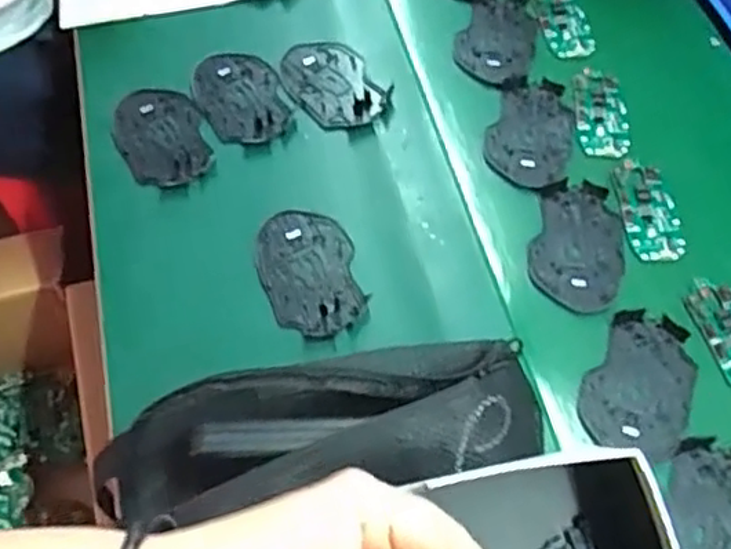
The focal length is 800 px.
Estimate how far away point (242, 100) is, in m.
0.73
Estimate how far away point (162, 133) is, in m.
0.70
